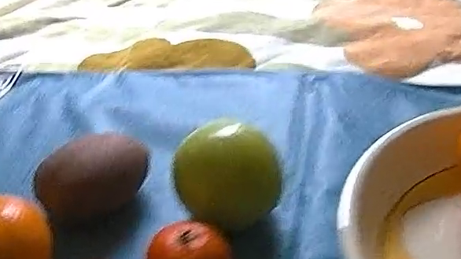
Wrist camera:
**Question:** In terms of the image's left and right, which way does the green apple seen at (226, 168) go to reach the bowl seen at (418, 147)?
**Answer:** Right.

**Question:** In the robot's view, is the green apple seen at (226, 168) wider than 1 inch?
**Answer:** Yes.

